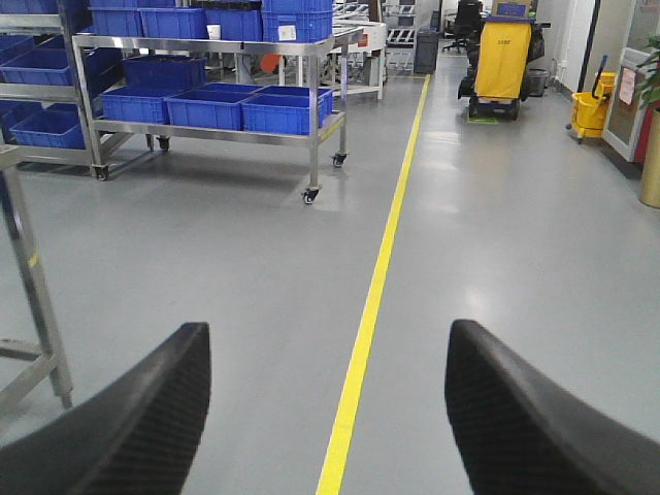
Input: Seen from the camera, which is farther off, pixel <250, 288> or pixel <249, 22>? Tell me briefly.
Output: Farther: pixel <249, 22>
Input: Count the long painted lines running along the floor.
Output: One
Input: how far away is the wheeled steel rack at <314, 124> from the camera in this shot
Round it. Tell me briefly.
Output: 2.8 metres, roughly.
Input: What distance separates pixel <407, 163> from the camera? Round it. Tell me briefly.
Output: 3.7 metres.
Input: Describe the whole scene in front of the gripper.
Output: A wide indoor work area with a smooth grey floor stretches away from the camera, split by a yellow line. Metal racks holding blue plastic bins stand on the left, while cleaning equipment, including a cart with a yellow bag and a yellow mop bucket, is toward the back right. Two dark, blurry gripper fingers show at the bottom of the view.
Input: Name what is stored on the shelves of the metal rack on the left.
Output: Blue plastic bins
